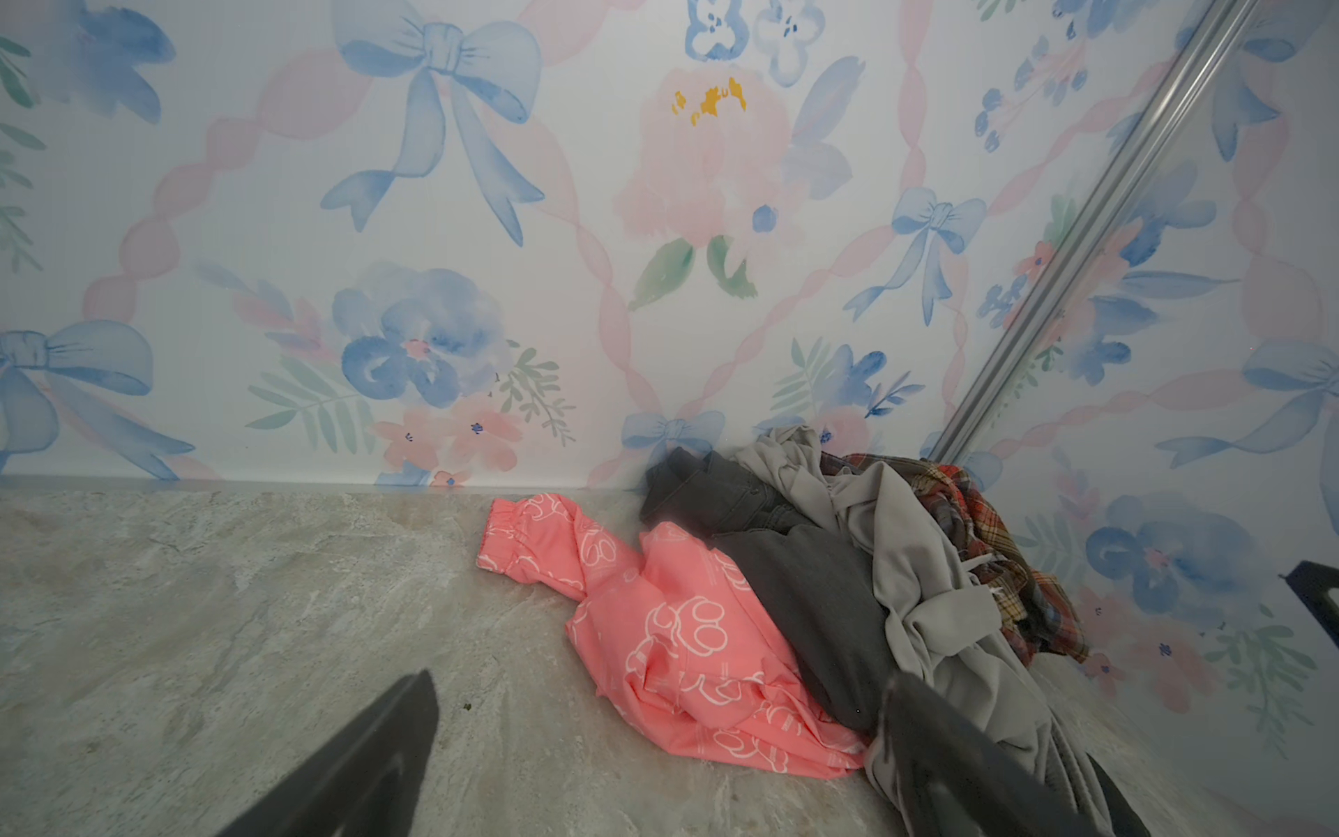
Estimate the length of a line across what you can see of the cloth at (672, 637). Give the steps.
Actual size ≈ 13.5 cm
Edge pixels: (608, 697), (741, 574)
Size in pixels = √((741 - 608)² + (697 - 574)²) = 181 px
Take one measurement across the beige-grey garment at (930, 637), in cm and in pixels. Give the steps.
Actual size ≈ 8.9 cm
Edge pixels: (896, 664), (990, 590)
Size in pixels = √((990 - 896)² + (664 - 590)²) = 120 px
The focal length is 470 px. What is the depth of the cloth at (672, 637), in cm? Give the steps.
Depth = focal length · actual size / size in pixels = 470 · 13.5 / 181 = 35.1 cm
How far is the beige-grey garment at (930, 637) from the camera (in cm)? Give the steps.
Depth = focal length · actual size / size in pixels = 470 · 8.9 / 120 = 34.9 cm
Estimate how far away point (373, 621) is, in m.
0.367
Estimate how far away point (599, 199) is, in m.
0.445
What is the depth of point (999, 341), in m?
0.725
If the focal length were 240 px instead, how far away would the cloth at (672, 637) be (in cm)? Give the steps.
Depth = focal length · actual size / size in pixels = 240 · 13.5 / 181 = 17.9 cm
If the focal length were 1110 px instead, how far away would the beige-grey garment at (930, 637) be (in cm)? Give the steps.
Depth = focal length · actual size / size in pixels = 1110 · 8.9 / 120 = 82.3 cm
